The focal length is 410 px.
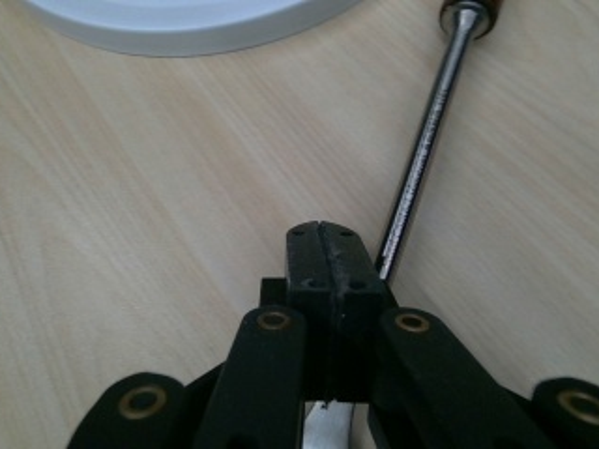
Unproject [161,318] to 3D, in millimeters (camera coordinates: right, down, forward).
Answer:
(-41, 28, 118)

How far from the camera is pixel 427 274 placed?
0.389ft

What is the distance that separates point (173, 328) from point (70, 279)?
37mm

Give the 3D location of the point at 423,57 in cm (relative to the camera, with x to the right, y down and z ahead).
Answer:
(4.2, -5.6, 13.9)

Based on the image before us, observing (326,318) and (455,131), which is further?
(455,131)

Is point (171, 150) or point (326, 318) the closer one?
point (326, 318)

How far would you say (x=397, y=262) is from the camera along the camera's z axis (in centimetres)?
11.7

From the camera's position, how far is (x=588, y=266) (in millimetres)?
117

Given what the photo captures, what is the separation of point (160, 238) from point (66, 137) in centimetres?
5.2

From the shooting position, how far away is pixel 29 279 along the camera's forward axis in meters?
0.12

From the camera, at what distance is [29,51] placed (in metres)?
0.15

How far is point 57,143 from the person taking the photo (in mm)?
136

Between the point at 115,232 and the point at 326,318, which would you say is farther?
the point at 115,232

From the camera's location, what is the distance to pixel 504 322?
11.4 centimetres

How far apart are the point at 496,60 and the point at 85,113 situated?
0.14m

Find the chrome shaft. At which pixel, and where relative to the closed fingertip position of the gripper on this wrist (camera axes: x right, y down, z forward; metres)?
(425, 150), offset (0.034, -0.030, 0.010)

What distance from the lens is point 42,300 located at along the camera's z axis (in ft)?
0.40

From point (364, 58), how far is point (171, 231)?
0.284ft
